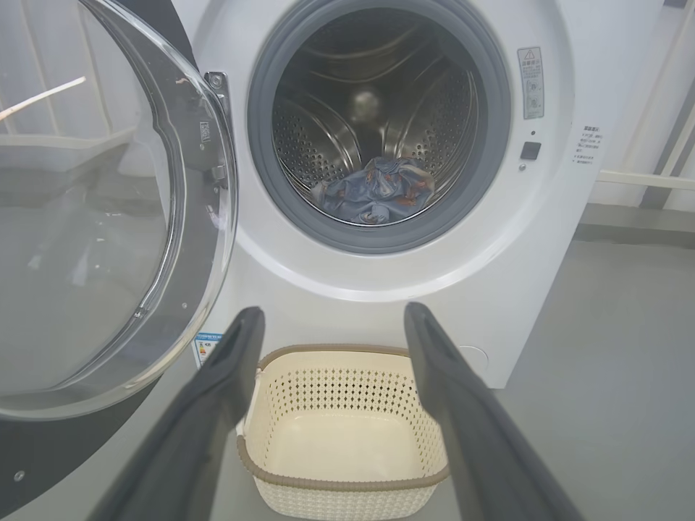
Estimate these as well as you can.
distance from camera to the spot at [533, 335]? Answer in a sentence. The depth at the spot at [533, 335] is 83.2 cm.
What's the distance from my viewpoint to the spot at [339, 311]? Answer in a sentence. Seen from the camera, the spot at [339, 311] lies at a depth of 55.8 cm.
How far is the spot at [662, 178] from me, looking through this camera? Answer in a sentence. From where the picture was taken, the spot at [662, 178] is about 130.6 cm away.
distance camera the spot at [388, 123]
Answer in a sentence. The depth at the spot at [388, 123] is 73.8 cm.
